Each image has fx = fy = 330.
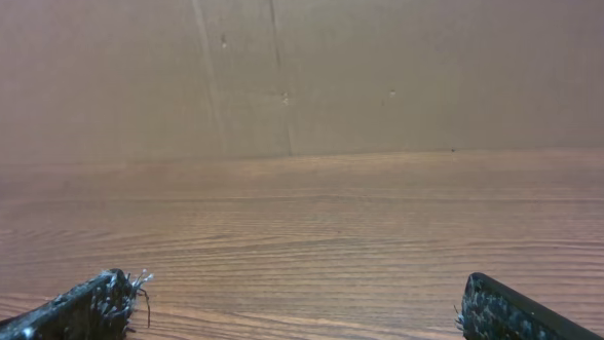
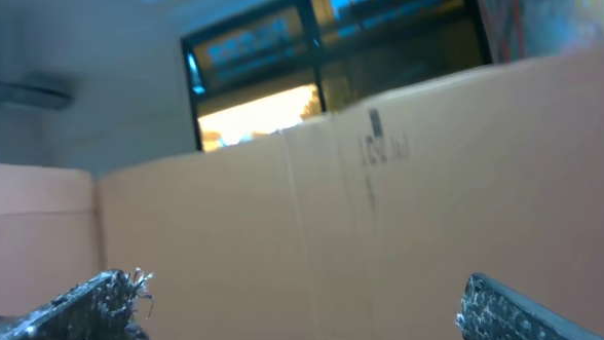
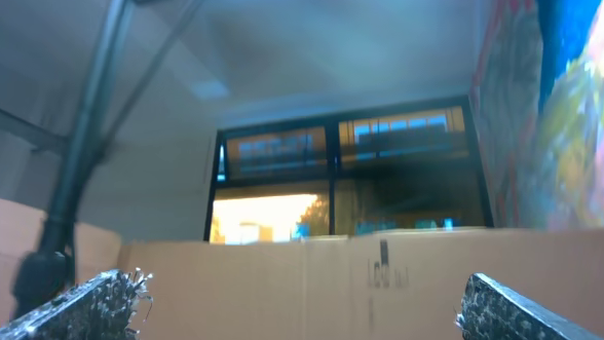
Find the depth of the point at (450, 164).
About 111.8 inches from the camera.
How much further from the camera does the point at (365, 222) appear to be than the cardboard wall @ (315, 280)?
It's 76.9 inches deeper.
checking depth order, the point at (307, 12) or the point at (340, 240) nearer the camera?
The point at (340, 240) is in front.
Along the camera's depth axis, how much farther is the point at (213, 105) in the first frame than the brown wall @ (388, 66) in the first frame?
Roughly 3.8 inches.
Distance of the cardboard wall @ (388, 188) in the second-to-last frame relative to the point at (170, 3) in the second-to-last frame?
approx 119.9 inches
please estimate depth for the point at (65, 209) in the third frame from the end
Estimated at 22.7 inches.
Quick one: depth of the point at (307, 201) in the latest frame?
Roughly 125.7 inches.
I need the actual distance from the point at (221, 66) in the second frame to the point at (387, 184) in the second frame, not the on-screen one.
Close to 110.0 inches.
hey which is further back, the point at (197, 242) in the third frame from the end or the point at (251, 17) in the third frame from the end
The point at (251, 17) in the third frame from the end lies farther out.
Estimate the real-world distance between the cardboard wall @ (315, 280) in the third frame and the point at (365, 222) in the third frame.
Close to 79.7 inches.
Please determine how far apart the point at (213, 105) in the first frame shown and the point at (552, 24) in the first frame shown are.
Around 22.5 inches.
